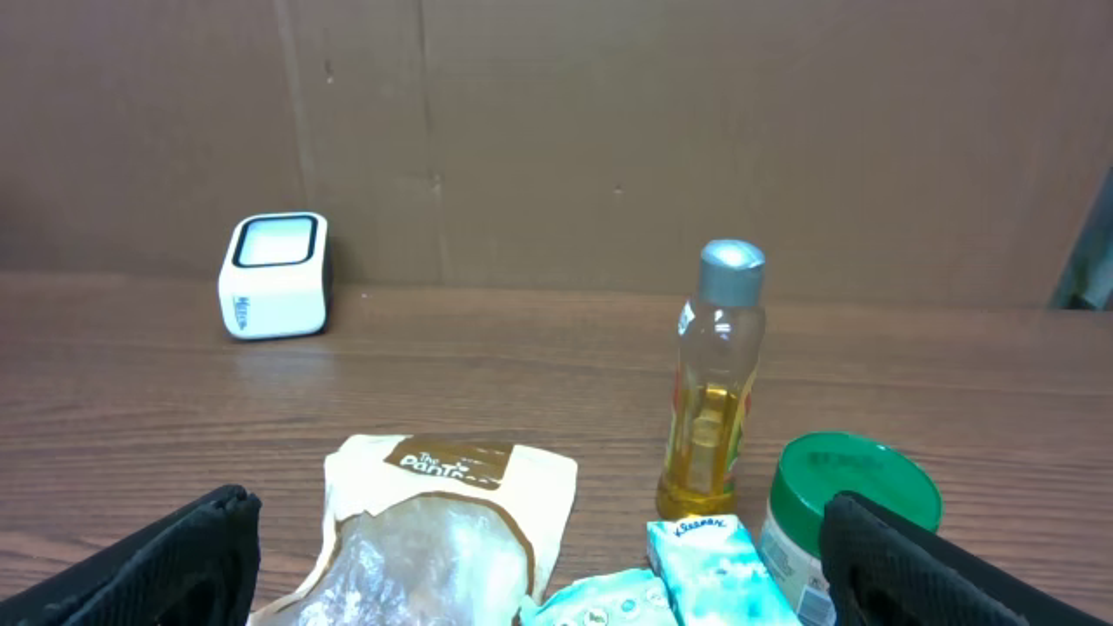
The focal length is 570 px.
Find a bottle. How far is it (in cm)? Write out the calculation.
Pixel: (720, 329)
Edges: (677, 376), (749, 386)
Apparent size = sqrt((749 - 677)^2 + (386 - 376)^2) = 73 px
Actual size ≈ 3.6 cm
Distance = focal length * actual size / apparent size = 570 * 3.6 / 73 = 28.1 cm
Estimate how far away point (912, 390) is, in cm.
45.8
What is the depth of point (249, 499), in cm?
9.0
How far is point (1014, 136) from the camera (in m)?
0.53
